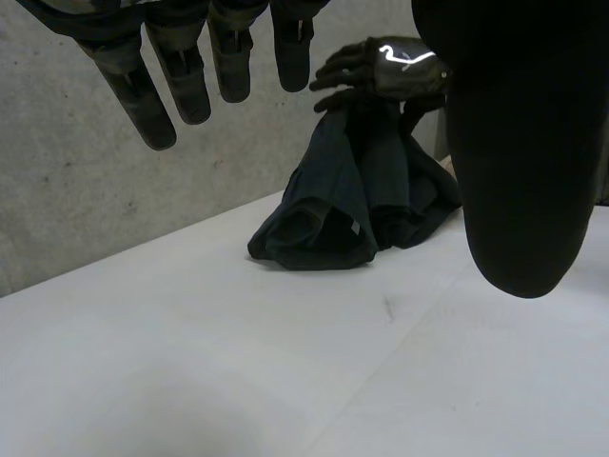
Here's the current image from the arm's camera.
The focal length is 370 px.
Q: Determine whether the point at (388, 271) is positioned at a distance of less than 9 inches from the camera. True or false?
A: false
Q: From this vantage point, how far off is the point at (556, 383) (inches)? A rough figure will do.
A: Roughly 11 inches from the viewpoint.
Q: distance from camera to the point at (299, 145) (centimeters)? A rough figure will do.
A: The point at (299, 145) sits about 99 centimeters away.
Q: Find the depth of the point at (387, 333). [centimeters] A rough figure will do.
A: I'd estimate 35 centimeters.
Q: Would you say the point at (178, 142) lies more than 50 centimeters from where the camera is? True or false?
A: true
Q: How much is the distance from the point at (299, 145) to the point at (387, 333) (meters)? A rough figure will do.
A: Roughly 0.73 meters in a straight line.
